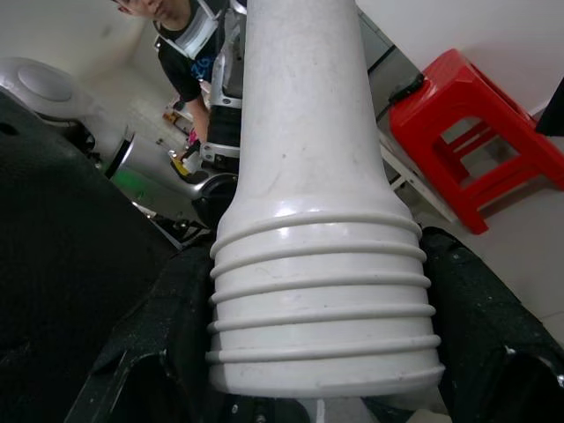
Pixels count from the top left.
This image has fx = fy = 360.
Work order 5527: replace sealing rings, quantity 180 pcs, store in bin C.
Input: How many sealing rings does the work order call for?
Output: 180 pcs
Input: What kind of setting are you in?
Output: I'm indoors, in a room with pale walls and a light floor.
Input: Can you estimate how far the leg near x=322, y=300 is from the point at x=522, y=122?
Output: 106.4 cm
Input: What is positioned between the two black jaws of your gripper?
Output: The ribbed end of a white object is between the jaws.
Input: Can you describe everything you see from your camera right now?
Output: A white object with a ribbed, wider end fills the middle of the view, between black gripper jaws. Behind it are silver and black robotic equipment and a person in a dark shirt with a face mask pulled down. A red plastic stool stands on the right.
